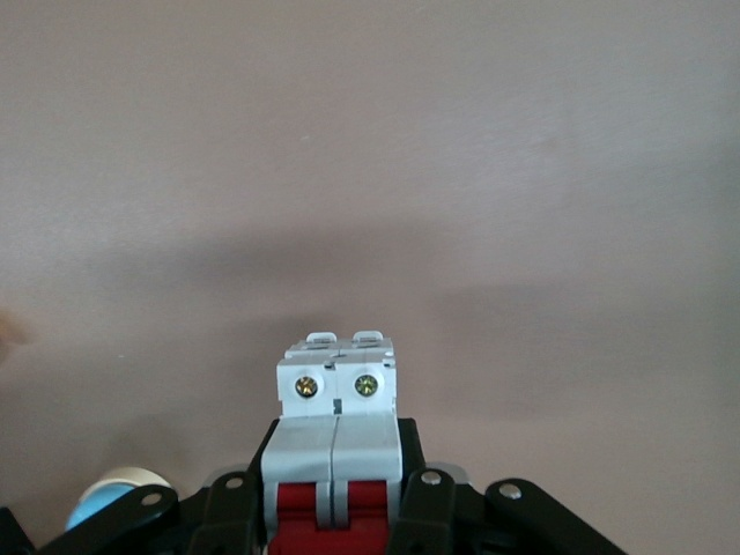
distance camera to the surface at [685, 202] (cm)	23.6
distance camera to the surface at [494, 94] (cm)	23.5
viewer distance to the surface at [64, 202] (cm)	26.4
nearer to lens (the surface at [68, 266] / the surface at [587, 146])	surface at [587, 146]
